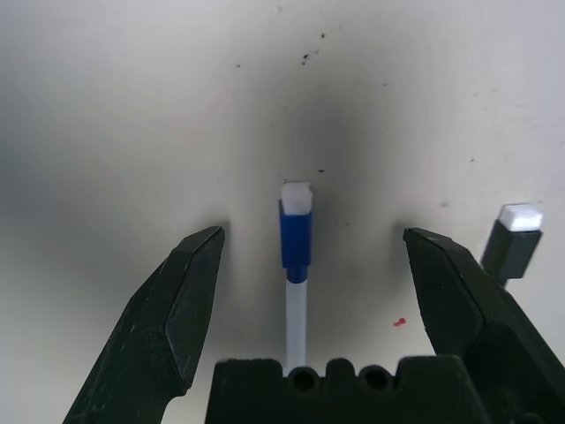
the blue-capped pen @ [297, 256] camera depth:
5.2 in
point [206, 286] depth:
4.1 in
distance camera to point [502, 333]:
2.9 in
camera range to point [211, 41]:
3.8 in
depth of point [304, 175]:
4.7 in
camera-to-point [547, 392] distance:
2.5 in
